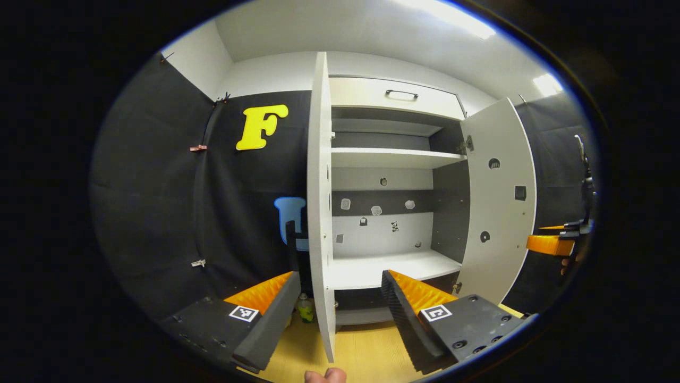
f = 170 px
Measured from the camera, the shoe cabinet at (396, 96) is 41.3 centimetres away.
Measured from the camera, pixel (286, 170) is 71.4 centimetres away.
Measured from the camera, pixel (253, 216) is 68.3 centimetres away.
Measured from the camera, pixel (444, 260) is 47.6 centimetres away.
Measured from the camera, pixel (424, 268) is 45.2 centimetres away.
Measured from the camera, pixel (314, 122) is 18.0 centimetres away.
